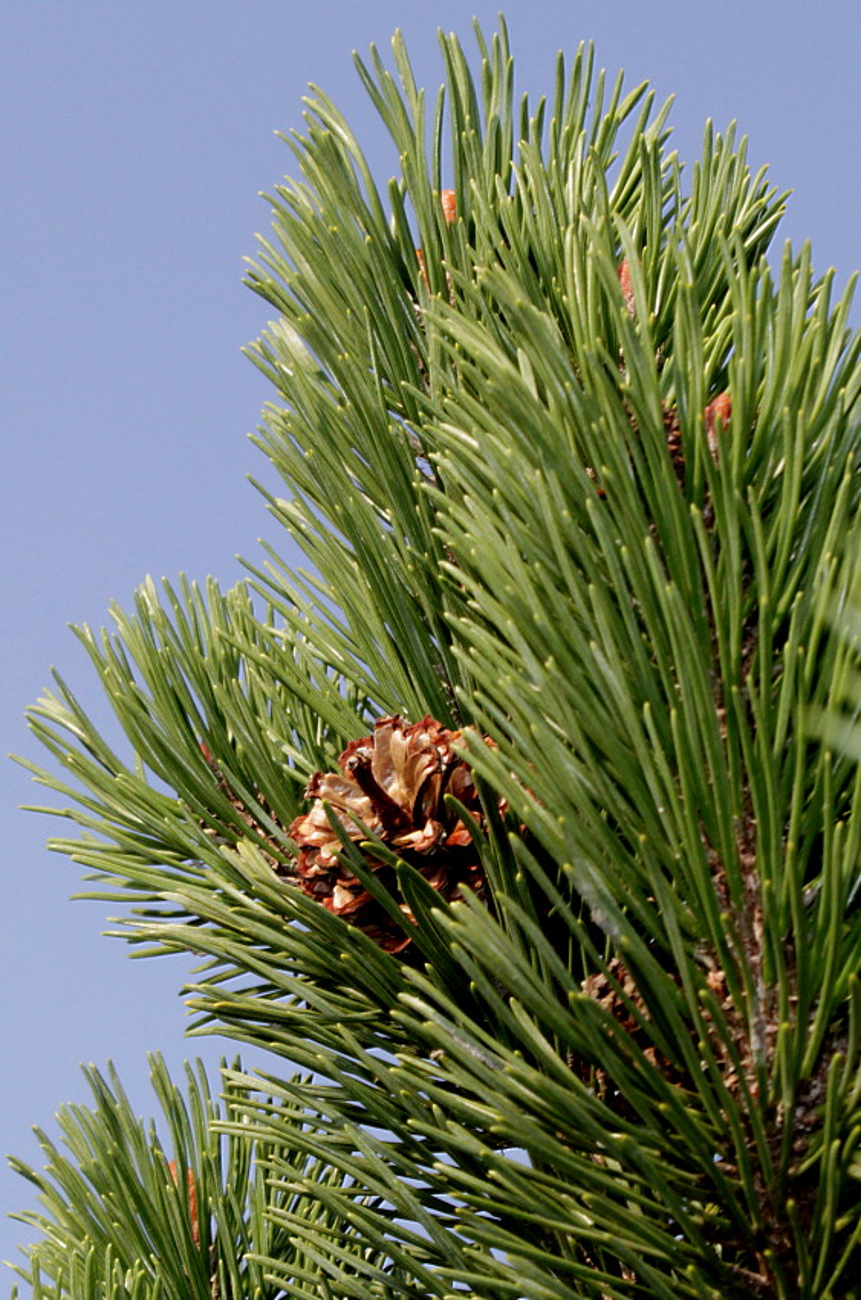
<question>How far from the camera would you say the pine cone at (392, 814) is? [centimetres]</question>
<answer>Around 44.1 cm.</answer>
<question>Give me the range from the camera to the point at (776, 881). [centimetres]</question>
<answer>Around 36.3 cm.</answer>
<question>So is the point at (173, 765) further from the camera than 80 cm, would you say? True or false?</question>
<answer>False.</answer>
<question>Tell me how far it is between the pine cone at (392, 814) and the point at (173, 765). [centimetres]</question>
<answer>Around 7.2 cm.</answer>
